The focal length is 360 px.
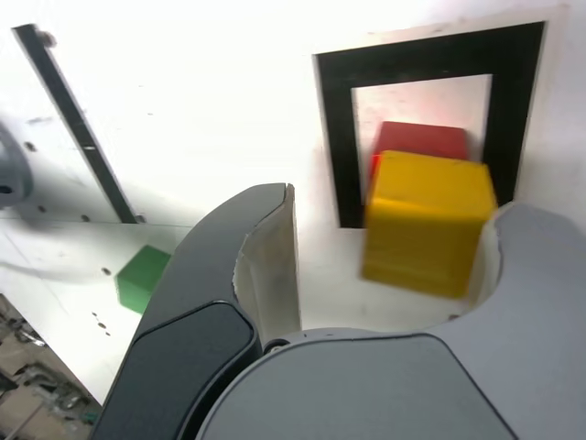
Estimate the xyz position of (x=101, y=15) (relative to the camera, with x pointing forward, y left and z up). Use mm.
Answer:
(199, 107, 116)

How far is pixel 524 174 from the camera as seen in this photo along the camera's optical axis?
179mm

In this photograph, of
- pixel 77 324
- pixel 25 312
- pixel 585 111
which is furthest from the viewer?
pixel 25 312

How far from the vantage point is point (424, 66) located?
16.5 centimetres

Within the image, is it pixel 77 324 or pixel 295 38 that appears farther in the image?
pixel 77 324

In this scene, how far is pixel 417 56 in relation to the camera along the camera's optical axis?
0.163m

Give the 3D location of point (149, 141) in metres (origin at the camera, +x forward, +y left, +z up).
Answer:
(0.242, 0.095, 0.054)

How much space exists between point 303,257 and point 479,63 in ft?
0.523

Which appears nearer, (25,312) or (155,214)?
(155,214)

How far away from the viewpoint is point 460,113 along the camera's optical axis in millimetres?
172

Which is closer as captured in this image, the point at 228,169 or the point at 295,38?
the point at 295,38

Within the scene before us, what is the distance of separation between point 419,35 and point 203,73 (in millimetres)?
115

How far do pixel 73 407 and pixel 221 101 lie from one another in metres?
3.492

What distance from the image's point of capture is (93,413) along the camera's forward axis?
285.6cm

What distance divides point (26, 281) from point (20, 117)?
9.87 inches

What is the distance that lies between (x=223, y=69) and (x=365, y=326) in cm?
21.2

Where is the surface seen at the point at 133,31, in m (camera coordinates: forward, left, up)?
(0.199, 0.088, 0.106)

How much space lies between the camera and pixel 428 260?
0.125 metres

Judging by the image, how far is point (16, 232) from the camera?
36.7 centimetres

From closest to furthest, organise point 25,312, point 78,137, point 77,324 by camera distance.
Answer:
point 78,137 < point 77,324 < point 25,312

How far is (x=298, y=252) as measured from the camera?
259 mm

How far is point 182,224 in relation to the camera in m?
0.280

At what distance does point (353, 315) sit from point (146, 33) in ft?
0.774
